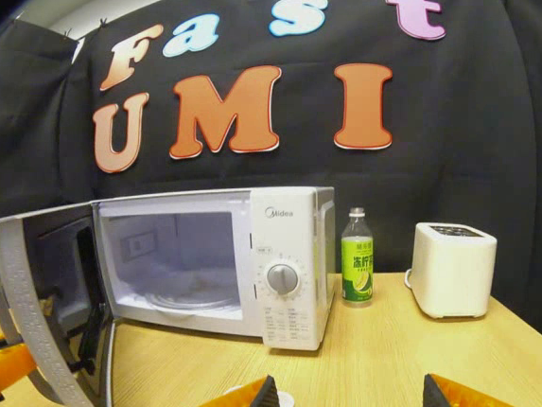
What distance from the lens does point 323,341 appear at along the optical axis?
0.40 meters

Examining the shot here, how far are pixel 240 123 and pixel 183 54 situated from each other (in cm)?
39.1

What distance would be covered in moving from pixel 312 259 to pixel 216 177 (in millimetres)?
561

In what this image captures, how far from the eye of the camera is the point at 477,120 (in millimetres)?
657

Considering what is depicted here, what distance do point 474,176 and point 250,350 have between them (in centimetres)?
71.5

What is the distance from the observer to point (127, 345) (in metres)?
0.41

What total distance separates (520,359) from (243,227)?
0.43 meters

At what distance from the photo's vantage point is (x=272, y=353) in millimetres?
375

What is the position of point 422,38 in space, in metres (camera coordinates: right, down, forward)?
(0.388, -0.580, 0.687)

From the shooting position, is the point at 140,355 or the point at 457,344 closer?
the point at 457,344

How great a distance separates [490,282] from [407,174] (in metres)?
0.42

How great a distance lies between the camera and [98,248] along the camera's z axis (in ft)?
1.58

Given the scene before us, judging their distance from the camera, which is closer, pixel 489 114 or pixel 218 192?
pixel 218 192

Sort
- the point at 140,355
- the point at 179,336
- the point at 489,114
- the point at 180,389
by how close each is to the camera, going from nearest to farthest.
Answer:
the point at 180,389 → the point at 140,355 → the point at 179,336 → the point at 489,114

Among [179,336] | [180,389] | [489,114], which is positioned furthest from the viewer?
[489,114]

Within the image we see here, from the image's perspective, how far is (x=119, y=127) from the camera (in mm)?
927

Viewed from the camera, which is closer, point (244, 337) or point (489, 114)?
point (244, 337)

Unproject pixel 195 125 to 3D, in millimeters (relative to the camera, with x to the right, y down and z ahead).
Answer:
(-232, -262, 850)

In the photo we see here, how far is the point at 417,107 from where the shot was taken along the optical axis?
701 mm

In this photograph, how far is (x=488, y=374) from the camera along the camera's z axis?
231mm

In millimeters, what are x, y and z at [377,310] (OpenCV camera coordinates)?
(185, 217, 480)

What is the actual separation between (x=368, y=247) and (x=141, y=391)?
44.9 cm

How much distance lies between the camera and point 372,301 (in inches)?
20.78
